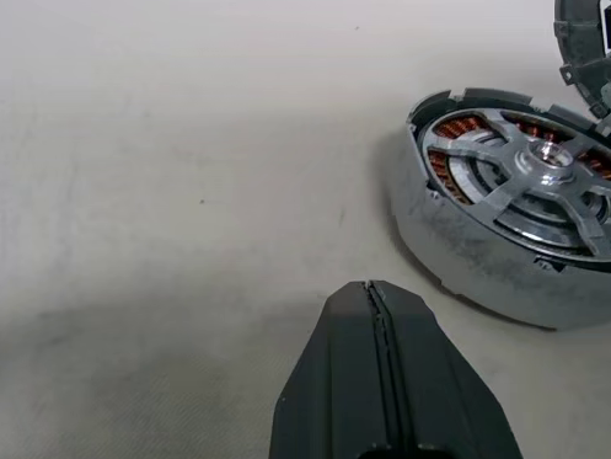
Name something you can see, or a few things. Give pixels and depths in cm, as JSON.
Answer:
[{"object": "spoked rotor", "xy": [546, 169], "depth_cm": 15.1}]

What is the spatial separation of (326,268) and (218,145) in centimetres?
6.7

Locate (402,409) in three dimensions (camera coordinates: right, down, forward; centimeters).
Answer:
(1.3, 2.3, 6.1)

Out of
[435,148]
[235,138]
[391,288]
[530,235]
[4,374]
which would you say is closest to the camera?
[391,288]

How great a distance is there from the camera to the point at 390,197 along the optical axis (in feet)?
0.544

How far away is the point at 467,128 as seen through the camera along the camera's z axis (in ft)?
0.574

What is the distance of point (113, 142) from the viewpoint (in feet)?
0.571

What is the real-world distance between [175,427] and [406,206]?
9.0 centimetres

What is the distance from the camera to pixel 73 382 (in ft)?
0.363

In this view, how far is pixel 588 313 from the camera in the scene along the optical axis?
0.434 ft

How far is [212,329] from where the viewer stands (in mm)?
125

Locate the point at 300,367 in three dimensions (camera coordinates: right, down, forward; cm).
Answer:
(-0.1, 2.1, 7.3)

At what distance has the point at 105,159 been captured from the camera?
167mm

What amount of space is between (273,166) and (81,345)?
8.8 cm

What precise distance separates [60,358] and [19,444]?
2.0 cm

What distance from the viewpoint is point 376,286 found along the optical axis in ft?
0.296

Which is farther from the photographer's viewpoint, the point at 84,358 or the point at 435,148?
the point at 435,148

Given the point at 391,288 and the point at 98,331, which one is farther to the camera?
the point at 98,331
